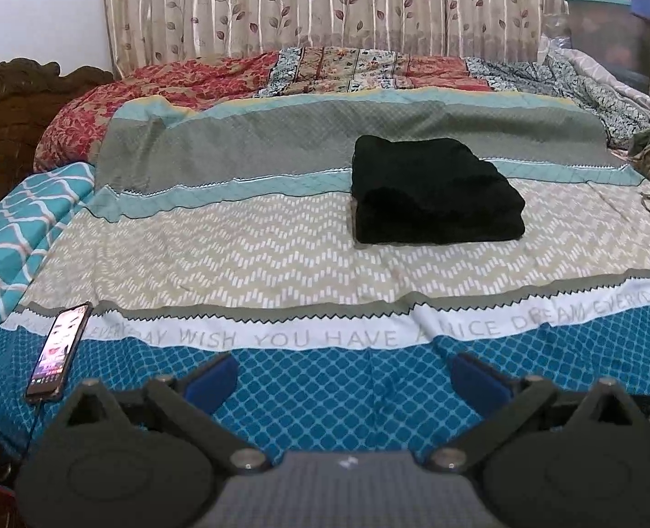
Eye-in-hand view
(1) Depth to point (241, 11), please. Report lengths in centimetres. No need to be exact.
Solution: 108
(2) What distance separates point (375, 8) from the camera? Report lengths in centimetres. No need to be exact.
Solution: 108
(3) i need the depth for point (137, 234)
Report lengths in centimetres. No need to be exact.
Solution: 55
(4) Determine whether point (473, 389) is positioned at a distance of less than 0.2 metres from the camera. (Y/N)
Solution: Y
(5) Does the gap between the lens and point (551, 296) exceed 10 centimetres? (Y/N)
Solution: Y
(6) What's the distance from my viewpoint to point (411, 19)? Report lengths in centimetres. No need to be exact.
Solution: 111
